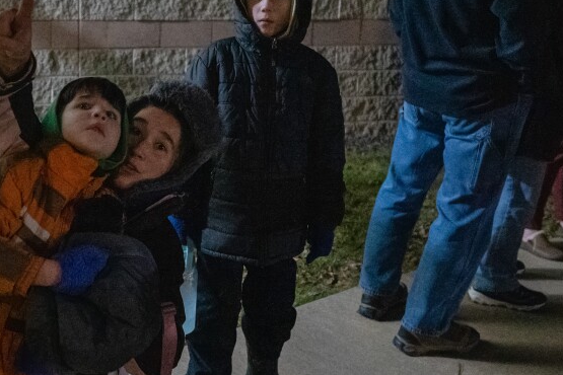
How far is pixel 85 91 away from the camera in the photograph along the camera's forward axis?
208 cm

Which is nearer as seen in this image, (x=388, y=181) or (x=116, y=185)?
(x=116, y=185)

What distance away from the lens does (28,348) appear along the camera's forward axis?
2.06m

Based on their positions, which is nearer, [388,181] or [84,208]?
[84,208]

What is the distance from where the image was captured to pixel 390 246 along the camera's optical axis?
4.28 m

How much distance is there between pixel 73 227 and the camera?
87.6 inches

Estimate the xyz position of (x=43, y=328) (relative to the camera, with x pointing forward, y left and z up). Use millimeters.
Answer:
(2037, 542, -322)

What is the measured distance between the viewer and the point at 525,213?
447 centimetres

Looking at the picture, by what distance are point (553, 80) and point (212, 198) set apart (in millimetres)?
1724

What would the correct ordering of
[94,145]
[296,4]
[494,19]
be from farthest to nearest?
[494,19], [296,4], [94,145]

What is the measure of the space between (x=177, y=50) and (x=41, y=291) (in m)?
5.26

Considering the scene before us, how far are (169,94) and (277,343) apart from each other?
1.32 meters

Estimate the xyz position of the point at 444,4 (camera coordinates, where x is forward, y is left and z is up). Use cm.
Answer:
(371, -67, 75)

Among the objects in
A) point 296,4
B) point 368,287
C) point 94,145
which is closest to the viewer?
point 94,145

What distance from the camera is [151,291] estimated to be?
7.12 ft

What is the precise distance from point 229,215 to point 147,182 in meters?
0.85

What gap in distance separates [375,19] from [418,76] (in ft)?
12.5

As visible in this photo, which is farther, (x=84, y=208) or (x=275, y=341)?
(x=275, y=341)

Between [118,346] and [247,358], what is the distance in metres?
1.79

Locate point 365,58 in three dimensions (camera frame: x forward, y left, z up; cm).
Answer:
(765, -71, 109)

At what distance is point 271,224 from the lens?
320cm

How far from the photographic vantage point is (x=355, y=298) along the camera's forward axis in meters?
4.61

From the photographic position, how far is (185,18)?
7.10 m
